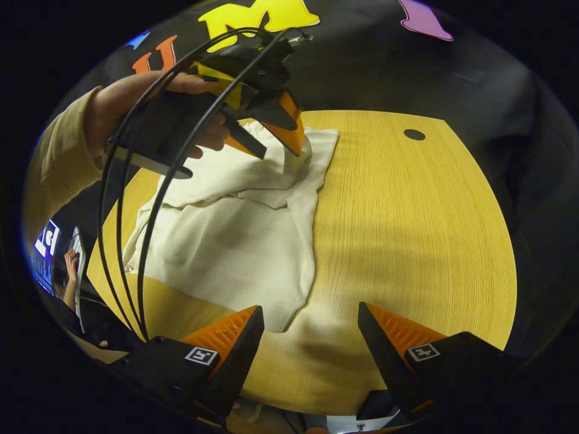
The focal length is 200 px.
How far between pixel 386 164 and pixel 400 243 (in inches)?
7.11

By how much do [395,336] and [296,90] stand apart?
0.661 m

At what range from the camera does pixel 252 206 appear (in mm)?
309

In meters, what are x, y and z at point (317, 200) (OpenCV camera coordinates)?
(0.042, -0.028, 0.284)

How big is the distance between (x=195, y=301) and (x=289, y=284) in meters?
0.153

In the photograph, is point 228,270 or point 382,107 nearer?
point 228,270

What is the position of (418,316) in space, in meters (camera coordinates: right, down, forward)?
(0.146, 0.132, 0.158)

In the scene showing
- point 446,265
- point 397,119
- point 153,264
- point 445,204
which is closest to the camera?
point 446,265

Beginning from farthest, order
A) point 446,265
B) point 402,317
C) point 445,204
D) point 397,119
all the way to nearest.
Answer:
point 397,119 → point 445,204 → point 446,265 → point 402,317

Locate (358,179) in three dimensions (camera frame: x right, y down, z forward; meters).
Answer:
(0.116, -0.073, 0.306)

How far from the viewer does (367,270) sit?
213 millimetres

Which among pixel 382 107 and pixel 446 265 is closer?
pixel 446 265

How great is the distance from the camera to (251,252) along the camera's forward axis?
26.0 cm

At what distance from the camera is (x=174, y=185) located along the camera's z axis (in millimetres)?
368

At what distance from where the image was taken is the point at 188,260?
0.275m

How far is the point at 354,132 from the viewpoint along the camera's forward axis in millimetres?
402

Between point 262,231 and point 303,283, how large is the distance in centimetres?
10.6

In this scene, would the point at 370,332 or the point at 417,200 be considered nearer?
the point at 370,332

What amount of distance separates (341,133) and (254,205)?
0.941ft

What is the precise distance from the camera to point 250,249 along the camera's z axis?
26.4 cm

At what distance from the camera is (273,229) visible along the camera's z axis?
27.6cm

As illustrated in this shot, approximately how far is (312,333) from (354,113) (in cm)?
61.0

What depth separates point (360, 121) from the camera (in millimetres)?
436
